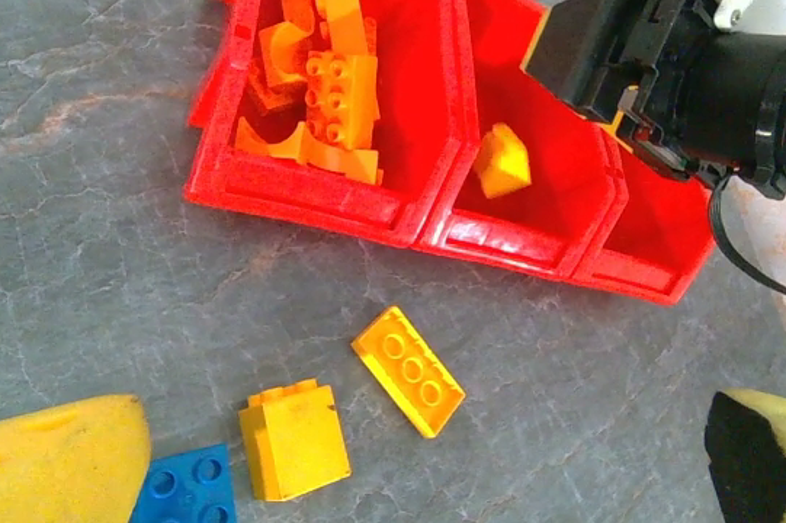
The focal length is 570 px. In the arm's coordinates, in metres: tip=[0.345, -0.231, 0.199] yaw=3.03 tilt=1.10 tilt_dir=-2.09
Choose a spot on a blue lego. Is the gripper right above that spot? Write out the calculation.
Blue lego: at (183, 517)
Where the gripper would land: (175, 477)
Offset right in the image ≈ 0.005 m
Offset up in the image ≈ -0.012 m
Image right, in the arm's axes = (cos(yaw), sin(yaw)) = (cos(3.03), sin(3.03)) = (-0.994, 0.111)
Image up, in the arm's axes = (-sin(yaw), cos(yaw)) = (-0.111, -0.994)
Move = offset right × image right + offset up × image up = 0.005 × (-0.994, 0.111) + (-0.012) × (-0.111, -0.994) = (-0.004, 0.012) m
Target = tip + move = (0.345, -0.231) + (-0.004, 0.012) = (0.341, -0.219) m
Length of the move = √((-0.004)² + 0.012²) = 0.013 m
Lined up (within 0.02 m)? 0.013 < 0.02, so yes
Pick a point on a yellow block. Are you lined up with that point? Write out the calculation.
Yellow block: at (295, 440)
Where the gripper would land: (175, 477)
Offset right in the image ≈ 0.047 m
Offset up in the image ≈ 0.015 m
Image right, in the arm's axes = (cos(yaw), sin(yaw)) = (cos(3.03), sin(3.03)) = (-0.994, 0.111)
Image up, in the arm's axes = (-sin(yaw), cos(yaw)) = (-0.111, -0.994)
Move = offset right × image right + offset up × image up = 0.047 × (-0.994, 0.111) + 0.015 × (-0.111, -0.994) = (-0.048, -0.010) m
Target = tip + move = (0.345, -0.231) + (-0.048, -0.010) = (0.297, -0.241) m
Length of the move = √((-0.048)² + (-0.010)²) = 0.049 m
Lined up (within 0.02 m)? 0.049 ≥ 0.02, so no
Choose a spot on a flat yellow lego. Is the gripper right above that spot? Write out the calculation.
Flat yellow lego: at (408, 372)
Where the gripper would land: (175, 477)
Offset right in the image ≈ 0.115 m
Offset up in the image ≈ 0.056 m
Image right, in the arm's axes = (cos(yaw), sin(yaw)) = (cos(3.03), sin(3.03)) = (-0.994, 0.111)
Image up, in the arm's axes = (-sin(yaw), cos(yaw)) = (-0.111, -0.994)
Move = offset right × image right + offset up × image up = 0.115 × (-0.994, 0.111) + 0.056 × (-0.111, -0.994) = (-0.121, -0.043) m
Target = tip + move = (0.345, -0.231) + (-0.121, -0.043) = (0.224, -0.274) m
Length of the move = √((-0.121)² + (-0.043)²) = 0.128 m
Lined up (within 0.02 m)? 0.128 ≥ 0.02, so no
